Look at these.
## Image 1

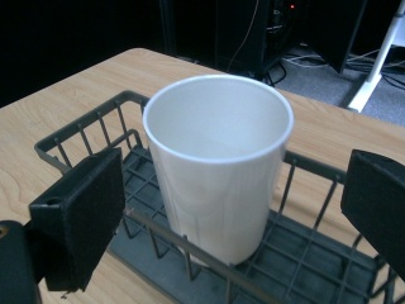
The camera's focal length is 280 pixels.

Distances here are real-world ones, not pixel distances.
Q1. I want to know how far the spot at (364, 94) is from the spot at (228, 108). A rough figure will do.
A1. around 156 centimeters

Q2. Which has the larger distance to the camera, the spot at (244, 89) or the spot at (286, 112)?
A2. the spot at (244, 89)

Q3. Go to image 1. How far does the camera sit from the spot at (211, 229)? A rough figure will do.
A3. around 14 centimeters

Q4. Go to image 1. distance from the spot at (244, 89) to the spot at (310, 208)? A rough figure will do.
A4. around 16 centimeters

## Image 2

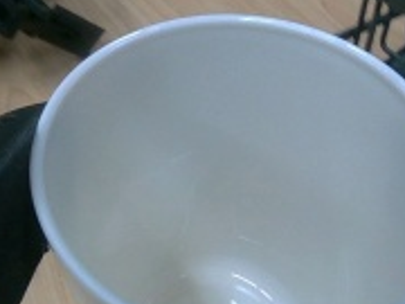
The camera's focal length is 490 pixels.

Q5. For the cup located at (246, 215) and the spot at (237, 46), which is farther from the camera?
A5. the cup located at (246, 215)

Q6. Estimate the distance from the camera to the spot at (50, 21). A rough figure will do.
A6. around 28 centimeters

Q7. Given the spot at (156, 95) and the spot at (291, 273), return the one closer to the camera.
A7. the spot at (156, 95)

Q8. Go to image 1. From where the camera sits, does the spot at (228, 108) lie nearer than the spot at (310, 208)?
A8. yes

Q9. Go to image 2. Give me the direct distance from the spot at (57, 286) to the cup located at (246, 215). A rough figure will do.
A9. around 12 centimeters

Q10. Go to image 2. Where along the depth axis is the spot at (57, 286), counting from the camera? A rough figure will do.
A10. around 22 centimeters

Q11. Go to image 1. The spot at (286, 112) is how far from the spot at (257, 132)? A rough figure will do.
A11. around 4 centimeters

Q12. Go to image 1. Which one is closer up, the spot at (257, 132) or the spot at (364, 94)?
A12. the spot at (257, 132)

